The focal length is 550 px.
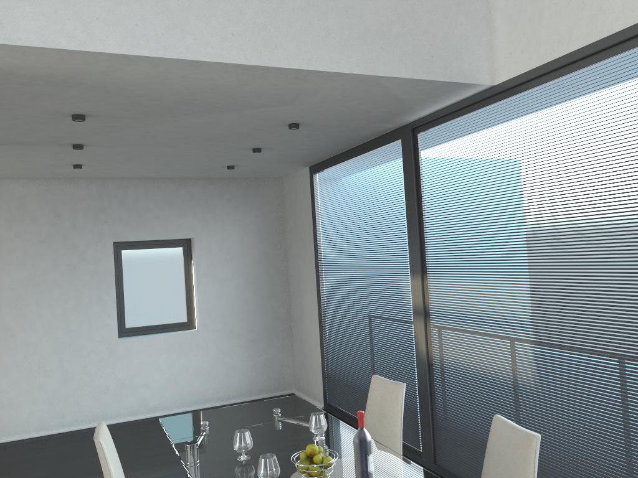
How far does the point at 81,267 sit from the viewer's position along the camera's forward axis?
602 centimetres

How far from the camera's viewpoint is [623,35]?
264 centimetres

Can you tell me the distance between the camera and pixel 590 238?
289 centimetres

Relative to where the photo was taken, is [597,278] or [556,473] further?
[556,473]

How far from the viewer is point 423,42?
3.24 metres

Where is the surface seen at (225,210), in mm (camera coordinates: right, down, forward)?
(-1129, -344, 6698)

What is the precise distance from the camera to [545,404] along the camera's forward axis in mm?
3200

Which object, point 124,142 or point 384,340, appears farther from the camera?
point 384,340

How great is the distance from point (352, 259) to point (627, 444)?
9.87 ft

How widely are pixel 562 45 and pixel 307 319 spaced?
4.25m

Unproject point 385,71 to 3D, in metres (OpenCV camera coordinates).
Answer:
(0.38, -0.95, 3.13)

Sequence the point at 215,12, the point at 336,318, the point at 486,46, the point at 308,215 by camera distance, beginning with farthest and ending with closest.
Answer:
the point at 308,215, the point at 336,318, the point at 486,46, the point at 215,12

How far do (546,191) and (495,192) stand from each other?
0.42 m

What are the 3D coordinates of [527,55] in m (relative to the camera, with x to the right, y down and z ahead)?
(1.20, -1.06, 3.19)

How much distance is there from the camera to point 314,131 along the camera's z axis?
4.43 m

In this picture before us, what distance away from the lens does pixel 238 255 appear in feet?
22.1

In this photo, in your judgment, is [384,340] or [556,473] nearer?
[556,473]

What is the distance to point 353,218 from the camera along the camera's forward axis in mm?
5248

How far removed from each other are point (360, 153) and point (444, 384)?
2.18 metres

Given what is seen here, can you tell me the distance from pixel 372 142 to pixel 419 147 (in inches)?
26.9

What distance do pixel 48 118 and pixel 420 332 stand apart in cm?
305

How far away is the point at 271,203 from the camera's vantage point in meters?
6.94

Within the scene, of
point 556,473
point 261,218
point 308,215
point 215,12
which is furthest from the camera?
point 261,218
